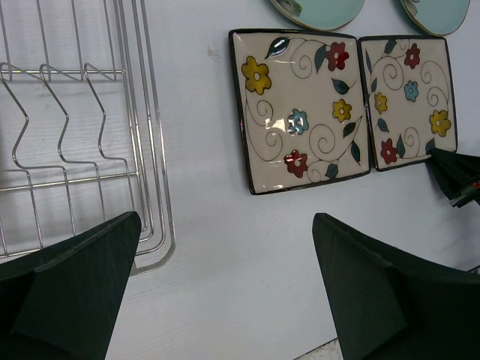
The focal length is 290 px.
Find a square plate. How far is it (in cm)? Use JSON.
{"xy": [297, 80], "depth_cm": 39.9}
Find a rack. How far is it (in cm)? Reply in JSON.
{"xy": [82, 150], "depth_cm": 31.4}
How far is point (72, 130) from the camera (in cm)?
30.9
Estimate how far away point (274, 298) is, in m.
0.41
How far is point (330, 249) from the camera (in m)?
0.12
